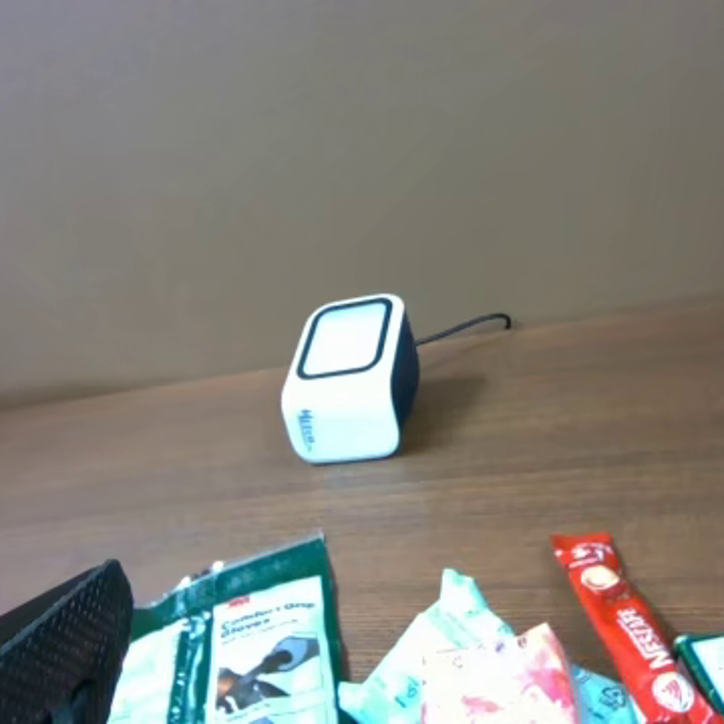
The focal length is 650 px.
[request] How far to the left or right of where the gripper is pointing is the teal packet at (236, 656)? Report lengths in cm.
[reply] left by 11 cm
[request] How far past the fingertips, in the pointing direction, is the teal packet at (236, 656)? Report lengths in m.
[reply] 0.16 m
